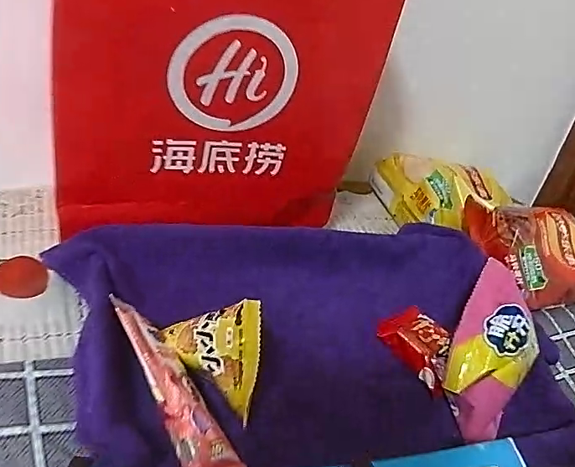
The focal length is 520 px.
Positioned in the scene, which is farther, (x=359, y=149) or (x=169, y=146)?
(x=359, y=149)

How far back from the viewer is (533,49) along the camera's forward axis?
571 mm

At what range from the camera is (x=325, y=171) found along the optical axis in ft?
1.329

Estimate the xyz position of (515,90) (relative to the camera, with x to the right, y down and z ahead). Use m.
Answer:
(0.293, -0.194, 0.604)

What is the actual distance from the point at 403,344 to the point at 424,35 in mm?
330

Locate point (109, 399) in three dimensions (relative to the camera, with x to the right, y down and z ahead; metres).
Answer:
(-0.092, 0.084, 0.245)

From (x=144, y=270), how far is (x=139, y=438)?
0.144 metres

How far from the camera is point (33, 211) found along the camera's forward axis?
40.8 cm

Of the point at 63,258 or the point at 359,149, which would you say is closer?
the point at 63,258

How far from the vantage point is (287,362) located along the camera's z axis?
339mm

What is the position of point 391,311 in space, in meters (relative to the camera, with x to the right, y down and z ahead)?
(0.084, 0.061, 0.408)

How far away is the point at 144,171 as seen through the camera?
0.349m

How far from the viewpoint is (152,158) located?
34.5 cm

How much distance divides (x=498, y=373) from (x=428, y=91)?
13.79 inches

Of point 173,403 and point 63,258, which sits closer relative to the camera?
point 173,403

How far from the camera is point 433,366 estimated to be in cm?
34.2

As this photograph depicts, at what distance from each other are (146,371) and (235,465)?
7.4cm

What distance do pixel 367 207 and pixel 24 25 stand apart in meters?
0.374

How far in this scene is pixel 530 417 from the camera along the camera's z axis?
342mm

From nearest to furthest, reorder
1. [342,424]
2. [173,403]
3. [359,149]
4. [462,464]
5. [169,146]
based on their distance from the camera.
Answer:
1. [462,464]
2. [173,403]
3. [342,424]
4. [169,146]
5. [359,149]

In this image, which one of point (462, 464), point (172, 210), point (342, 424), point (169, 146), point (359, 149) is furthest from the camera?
point (359, 149)

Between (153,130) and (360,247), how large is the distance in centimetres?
19.4

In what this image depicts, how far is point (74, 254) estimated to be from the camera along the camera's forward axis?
32.5cm
